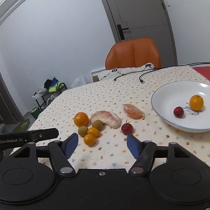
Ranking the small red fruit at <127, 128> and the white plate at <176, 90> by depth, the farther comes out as the white plate.
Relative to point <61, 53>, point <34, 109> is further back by 327 millimetres.
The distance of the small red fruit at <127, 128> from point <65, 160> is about 193 millimetres.
